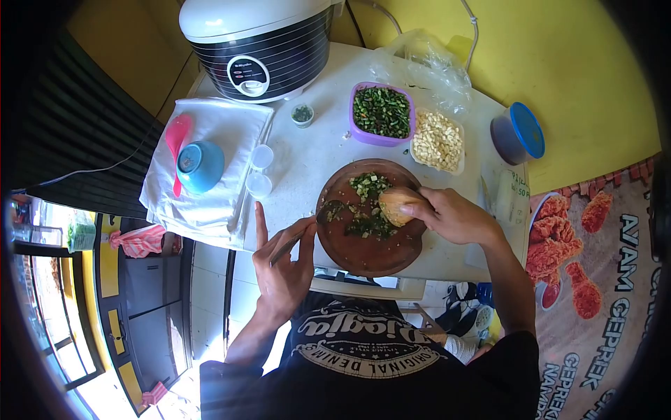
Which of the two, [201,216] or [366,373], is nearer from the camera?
[366,373]

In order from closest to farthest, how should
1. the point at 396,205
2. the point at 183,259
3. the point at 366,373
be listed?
the point at 366,373 < the point at 396,205 < the point at 183,259

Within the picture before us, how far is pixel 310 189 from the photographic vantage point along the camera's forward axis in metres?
0.37

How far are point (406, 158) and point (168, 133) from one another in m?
0.50

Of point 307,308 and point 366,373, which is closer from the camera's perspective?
point 366,373

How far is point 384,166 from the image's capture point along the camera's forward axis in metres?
0.36

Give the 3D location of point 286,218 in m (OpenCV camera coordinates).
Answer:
(-0.091, 0.020, 0.359)

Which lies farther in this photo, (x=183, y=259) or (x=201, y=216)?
(x=183, y=259)

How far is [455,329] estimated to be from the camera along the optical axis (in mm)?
1269

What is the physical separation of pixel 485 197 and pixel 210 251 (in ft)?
5.13

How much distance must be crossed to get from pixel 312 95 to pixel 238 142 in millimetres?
174

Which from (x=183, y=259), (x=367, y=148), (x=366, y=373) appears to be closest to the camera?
(x=366, y=373)

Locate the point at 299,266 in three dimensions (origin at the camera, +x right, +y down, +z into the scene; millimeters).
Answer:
(-47, 71, 246)

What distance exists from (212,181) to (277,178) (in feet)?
0.41

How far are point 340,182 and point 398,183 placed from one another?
101mm

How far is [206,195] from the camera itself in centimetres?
34.2

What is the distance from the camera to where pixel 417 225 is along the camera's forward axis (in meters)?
0.36

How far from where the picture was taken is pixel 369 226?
1.156ft

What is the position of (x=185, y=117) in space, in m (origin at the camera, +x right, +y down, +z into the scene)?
(-0.334, -0.193, 0.346)

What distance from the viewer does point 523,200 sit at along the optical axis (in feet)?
1.15

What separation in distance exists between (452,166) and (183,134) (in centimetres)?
53.7

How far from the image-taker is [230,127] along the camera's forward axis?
35.6 cm

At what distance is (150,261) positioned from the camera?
720 millimetres
